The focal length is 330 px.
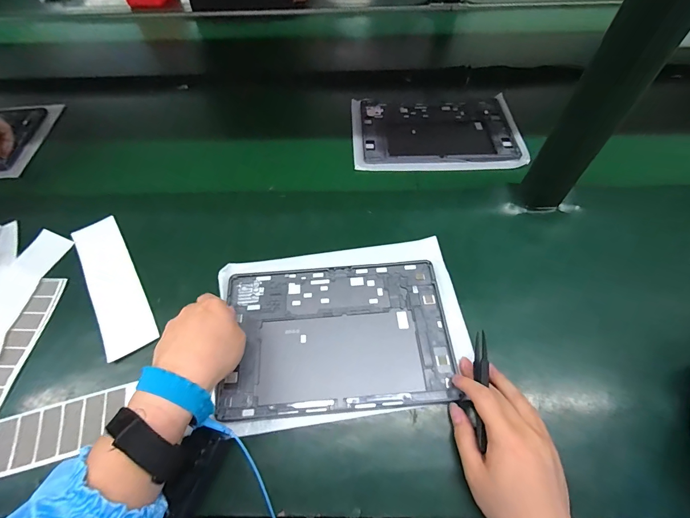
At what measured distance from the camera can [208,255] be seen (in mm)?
448

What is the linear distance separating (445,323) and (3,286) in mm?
561

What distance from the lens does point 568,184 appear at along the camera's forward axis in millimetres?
441

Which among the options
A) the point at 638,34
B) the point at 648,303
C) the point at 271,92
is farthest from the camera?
the point at 271,92

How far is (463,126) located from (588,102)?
250 millimetres

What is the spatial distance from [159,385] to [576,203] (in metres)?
0.552

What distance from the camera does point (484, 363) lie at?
338 millimetres

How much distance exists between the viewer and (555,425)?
0.337 metres

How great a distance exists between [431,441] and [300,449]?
0.130 m

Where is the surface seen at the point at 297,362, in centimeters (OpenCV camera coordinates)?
(-5.3, 11.5, 37.2)

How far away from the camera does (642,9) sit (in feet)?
0.944

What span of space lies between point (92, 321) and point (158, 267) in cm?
9.2

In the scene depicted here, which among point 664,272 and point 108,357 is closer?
point 108,357

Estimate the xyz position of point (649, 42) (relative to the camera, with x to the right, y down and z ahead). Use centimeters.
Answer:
(26.9, -19.1, 29.5)

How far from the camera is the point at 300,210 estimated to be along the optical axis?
19.47 inches

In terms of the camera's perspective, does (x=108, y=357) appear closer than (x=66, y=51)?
Yes

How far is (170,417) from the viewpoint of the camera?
0.262 metres

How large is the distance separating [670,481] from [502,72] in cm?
68.6

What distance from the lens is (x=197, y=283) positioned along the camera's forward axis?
43.1 cm

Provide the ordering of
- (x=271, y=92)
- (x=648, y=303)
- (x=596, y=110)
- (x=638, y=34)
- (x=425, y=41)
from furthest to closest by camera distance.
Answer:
(x=425, y=41) > (x=271, y=92) > (x=648, y=303) > (x=596, y=110) > (x=638, y=34)

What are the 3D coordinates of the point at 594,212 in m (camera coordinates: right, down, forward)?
(0.348, -0.065, 0.466)

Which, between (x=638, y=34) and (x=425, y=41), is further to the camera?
(x=425, y=41)

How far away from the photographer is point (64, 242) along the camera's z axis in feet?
1.526
